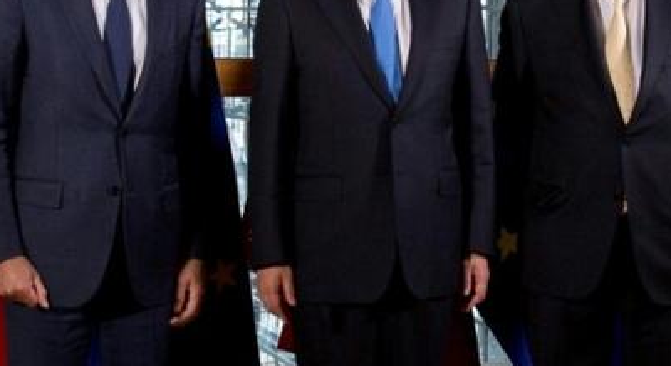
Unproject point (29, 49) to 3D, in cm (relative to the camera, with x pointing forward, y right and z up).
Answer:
(295, -58, 25)

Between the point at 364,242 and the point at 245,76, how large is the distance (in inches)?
44.1

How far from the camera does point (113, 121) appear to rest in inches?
116

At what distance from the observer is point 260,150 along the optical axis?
117 inches

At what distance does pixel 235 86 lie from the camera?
397 cm

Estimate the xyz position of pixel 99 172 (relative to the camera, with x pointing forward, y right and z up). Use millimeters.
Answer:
(2941, -446, 21)

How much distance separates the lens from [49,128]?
2.94 m

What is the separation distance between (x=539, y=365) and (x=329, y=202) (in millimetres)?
584

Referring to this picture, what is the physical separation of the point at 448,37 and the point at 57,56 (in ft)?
2.47

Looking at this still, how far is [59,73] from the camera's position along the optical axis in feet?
9.63

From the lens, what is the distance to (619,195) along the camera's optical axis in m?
3.04

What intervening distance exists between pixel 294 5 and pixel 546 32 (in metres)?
0.53

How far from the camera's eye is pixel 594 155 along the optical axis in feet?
10.0

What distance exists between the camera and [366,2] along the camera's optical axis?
304 centimetres

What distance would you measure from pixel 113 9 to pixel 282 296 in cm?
64

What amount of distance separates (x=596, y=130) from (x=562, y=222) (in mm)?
197

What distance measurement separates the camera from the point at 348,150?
9.73ft

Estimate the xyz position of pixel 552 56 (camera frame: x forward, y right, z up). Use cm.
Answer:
(312, 44, 26)
